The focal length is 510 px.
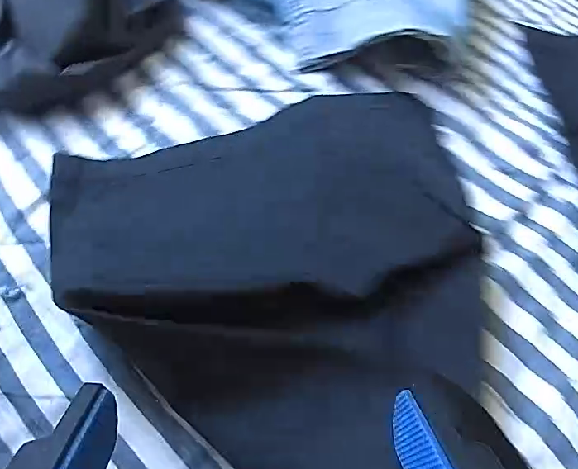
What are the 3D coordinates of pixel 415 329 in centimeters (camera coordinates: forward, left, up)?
(19.0, -4.9, -3.6)

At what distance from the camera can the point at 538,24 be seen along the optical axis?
1.126 feet

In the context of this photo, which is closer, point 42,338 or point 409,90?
point 42,338

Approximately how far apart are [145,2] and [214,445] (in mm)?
241

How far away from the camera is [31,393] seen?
17.4 cm

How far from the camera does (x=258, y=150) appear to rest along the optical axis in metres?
0.215

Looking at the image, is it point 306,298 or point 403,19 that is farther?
point 403,19

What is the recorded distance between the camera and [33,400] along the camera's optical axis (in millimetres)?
173

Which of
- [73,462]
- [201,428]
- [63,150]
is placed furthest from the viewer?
[63,150]

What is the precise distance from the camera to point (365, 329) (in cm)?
18.6

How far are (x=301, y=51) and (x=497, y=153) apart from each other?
0.124m

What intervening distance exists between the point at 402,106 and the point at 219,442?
17.8cm

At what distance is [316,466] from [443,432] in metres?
0.081

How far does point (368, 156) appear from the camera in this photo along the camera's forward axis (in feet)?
0.714

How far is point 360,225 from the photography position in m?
0.198

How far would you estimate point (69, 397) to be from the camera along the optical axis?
17.6 cm

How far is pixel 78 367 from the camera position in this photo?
0.599ft

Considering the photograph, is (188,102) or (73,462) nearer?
(73,462)

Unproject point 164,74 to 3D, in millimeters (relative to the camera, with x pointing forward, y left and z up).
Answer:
(269, 69, 90)

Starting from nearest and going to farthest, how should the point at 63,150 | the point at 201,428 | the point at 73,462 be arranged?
the point at 73,462 < the point at 201,428 < the point at 63,150

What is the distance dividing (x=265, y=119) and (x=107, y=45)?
10.5 centimetres

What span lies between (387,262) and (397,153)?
0.189 ft

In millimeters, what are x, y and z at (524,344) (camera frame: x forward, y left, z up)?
(205, -106, -47)
